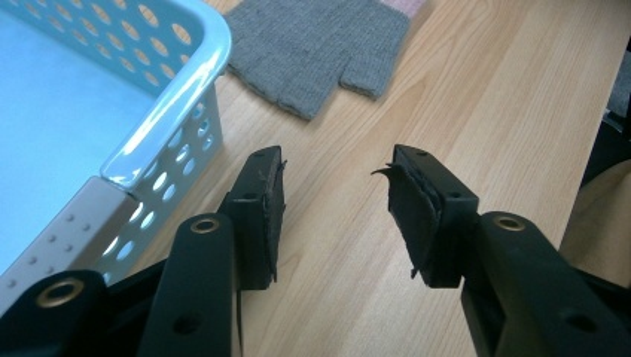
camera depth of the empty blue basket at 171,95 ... 97 mm.
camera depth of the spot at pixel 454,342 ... 163 mm.
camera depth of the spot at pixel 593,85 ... 240 mm.
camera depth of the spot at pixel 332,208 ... 178 mm.
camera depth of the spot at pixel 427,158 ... 99 mm.
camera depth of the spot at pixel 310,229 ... 173 mm.
